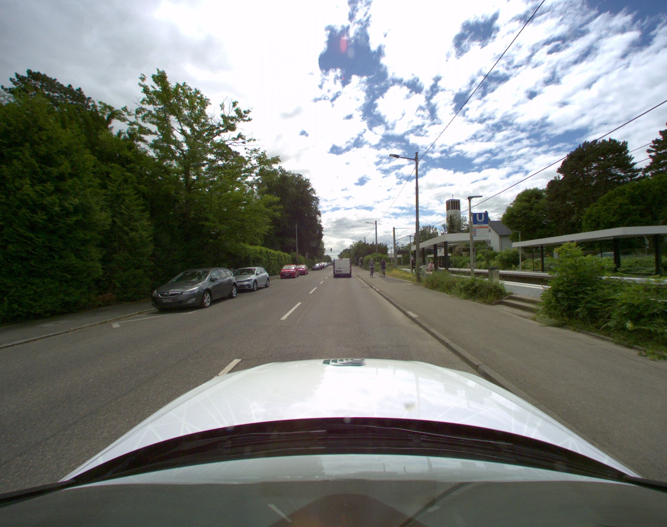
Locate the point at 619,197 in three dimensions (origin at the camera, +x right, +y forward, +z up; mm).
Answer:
(28553, 24885, 6521)

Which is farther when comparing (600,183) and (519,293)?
(600,183)

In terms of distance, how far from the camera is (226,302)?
11335 millimetres

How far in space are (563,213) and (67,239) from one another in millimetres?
49075

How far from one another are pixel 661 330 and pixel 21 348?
11.9m

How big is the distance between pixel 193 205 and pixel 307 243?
62785 millimetres

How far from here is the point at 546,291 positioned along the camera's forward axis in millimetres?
5869

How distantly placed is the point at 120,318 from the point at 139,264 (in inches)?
165

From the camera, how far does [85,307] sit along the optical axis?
9596mm

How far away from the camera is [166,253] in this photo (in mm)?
13627

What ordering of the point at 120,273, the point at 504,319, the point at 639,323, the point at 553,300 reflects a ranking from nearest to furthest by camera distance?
1. the point at 639,323
2. the point at 553,300
3. the point at 504,319
4. the point at 120,273

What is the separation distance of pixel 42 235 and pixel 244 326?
721 centimetres

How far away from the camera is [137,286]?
470 inches

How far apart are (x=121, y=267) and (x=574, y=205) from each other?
47103mm

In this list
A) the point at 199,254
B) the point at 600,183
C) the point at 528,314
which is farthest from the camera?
the point at 600,183

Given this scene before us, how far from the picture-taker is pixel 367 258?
4980 centimetres

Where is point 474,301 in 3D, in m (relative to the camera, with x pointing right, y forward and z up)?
(5.20, 9.37, -1.37)

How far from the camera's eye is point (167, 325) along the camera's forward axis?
712cm

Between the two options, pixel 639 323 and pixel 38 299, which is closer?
pixel 639 323

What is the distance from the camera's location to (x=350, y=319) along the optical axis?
7.13 metres

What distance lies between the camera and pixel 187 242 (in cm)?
1655

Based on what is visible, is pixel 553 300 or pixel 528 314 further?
pixel 528 314

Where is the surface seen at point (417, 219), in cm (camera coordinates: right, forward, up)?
(566, 1716, 293)
